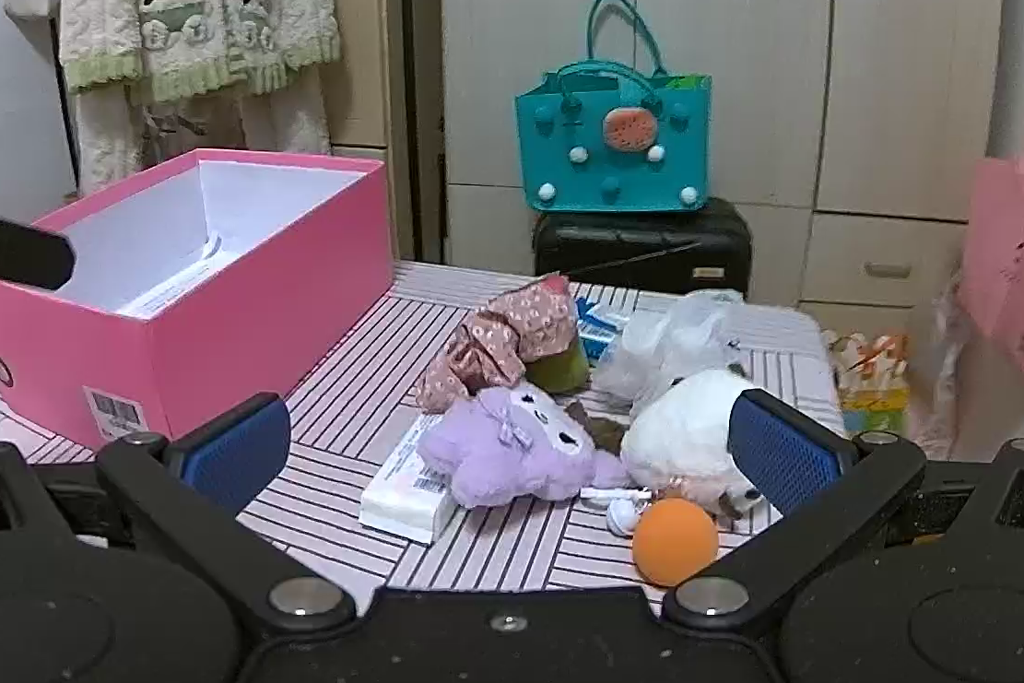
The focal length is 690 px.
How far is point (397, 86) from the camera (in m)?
1.450
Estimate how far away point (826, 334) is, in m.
1.275
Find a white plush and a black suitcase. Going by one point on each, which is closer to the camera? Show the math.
White plush: at (689, 426), depth ≈ 31.5 cm
Black suitcase: at (643, 250), depth ≈ 105.7 cm
Depths: 31.5 < 105.7
Closer to the camera: white plush
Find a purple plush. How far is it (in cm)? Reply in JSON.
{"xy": [511, 449], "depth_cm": 32.2}
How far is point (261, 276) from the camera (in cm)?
39.4
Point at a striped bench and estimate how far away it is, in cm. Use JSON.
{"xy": [352, 397], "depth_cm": 43.8}
